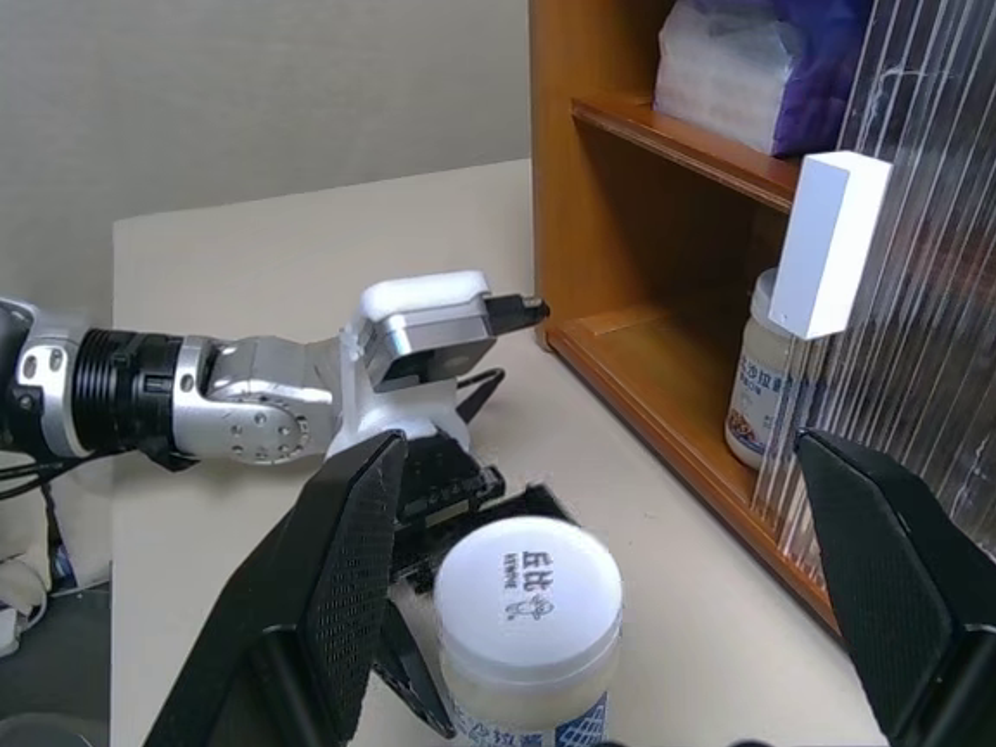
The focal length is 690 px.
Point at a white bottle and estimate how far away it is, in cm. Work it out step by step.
Position in the image: (528, 588)
Edges: (440, 627), (618, 641)
Span in pixels = √((618 − 440)² + (641 − 627)²) = 179 px
Actual span ≈ 4.8 cm
Depth = focal length × actual span ÷ span in pixels = 690 × 4.8 ÷ 179 = 18.5 cm
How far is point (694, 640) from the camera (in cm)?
28.4
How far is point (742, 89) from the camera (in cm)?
29.5
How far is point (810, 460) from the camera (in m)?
0.11
